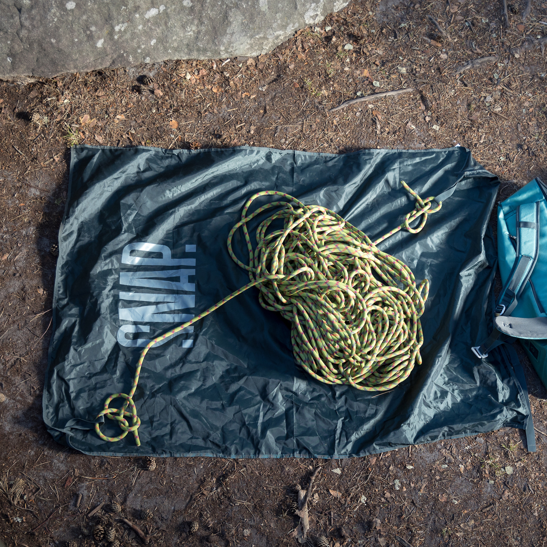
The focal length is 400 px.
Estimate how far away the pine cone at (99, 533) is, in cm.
205.7
